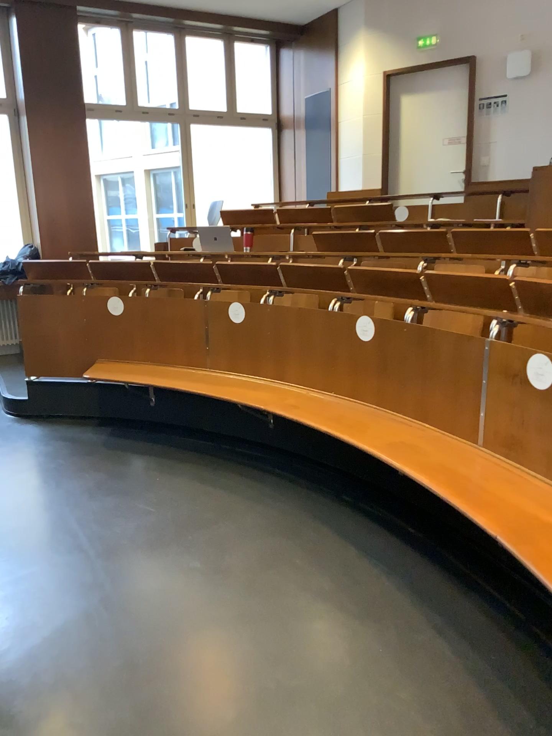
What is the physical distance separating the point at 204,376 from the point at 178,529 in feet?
4.09

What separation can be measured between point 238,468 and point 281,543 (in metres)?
0.96

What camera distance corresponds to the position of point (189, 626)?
233cm

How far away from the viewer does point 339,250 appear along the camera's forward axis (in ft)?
15.0

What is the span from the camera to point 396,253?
412cm

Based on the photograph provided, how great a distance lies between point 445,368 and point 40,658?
6.78 feet

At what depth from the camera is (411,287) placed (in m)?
3.25

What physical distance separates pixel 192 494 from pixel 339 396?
1006 millimetres

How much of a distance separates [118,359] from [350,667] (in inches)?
123

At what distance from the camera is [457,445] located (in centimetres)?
278

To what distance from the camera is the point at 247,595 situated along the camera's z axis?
252 centimetres

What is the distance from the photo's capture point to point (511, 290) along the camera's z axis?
105 inches

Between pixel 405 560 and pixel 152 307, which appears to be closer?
pixel 405 560

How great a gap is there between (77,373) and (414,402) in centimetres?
286

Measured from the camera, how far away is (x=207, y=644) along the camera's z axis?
224 centimetres

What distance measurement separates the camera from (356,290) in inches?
140

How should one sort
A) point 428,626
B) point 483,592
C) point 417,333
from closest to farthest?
point 428,626, point 483,592, point 417,333

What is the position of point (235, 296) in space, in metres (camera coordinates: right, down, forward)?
(-0.26, -0.43, 4.09)

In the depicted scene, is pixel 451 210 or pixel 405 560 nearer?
pixel 405 560

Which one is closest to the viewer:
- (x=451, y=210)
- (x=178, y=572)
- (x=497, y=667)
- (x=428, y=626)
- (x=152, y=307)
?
(x=497, y=667)

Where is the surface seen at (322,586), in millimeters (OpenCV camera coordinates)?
(198, 950, 2566)

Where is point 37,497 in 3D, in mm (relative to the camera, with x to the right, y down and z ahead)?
(-1344, 778, 3465)

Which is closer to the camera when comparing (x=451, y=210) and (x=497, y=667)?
(x=497, y=667)
